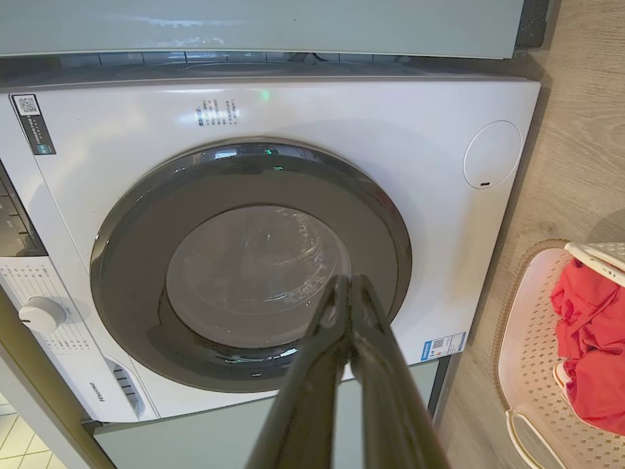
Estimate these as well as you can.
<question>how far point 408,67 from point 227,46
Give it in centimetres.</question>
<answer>26.3 cm</answer>
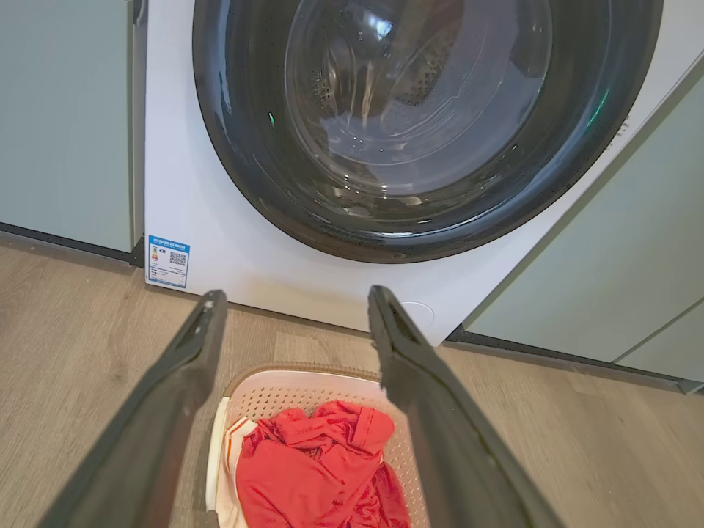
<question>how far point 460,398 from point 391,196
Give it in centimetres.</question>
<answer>45.8 cm</answer>
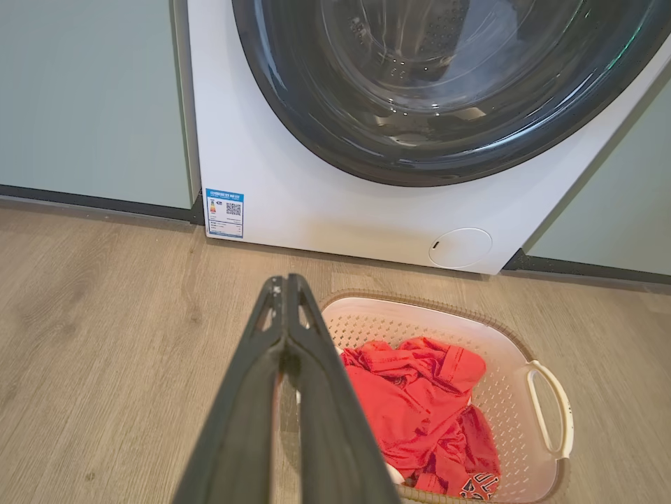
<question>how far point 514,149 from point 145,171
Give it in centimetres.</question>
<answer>57.2 cm</answer>
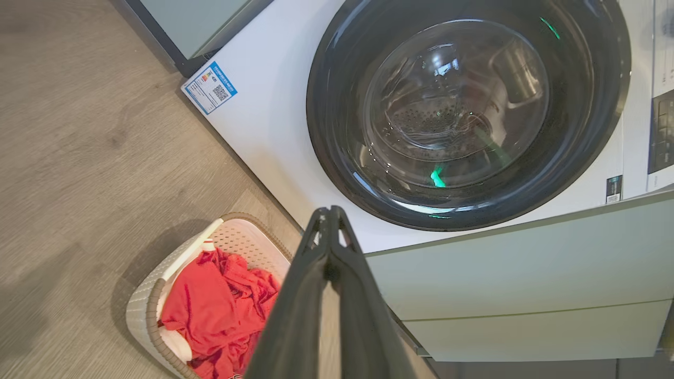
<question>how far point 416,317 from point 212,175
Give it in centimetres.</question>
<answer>87.0 cm</answer>
